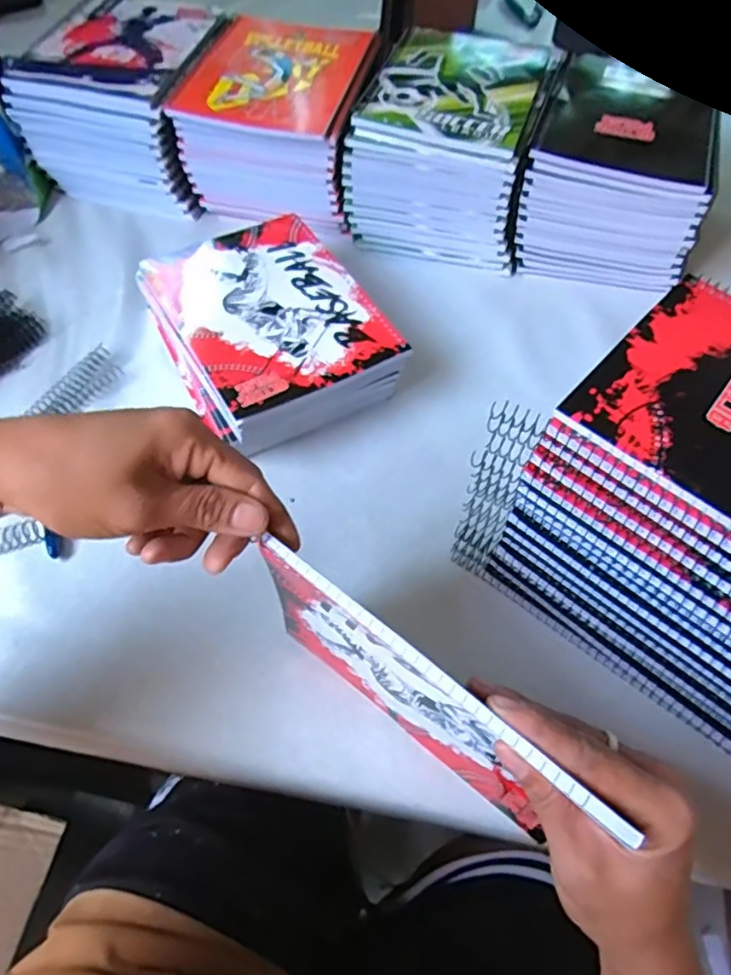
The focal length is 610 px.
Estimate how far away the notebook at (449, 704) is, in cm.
31.7
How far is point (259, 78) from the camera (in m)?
0.579
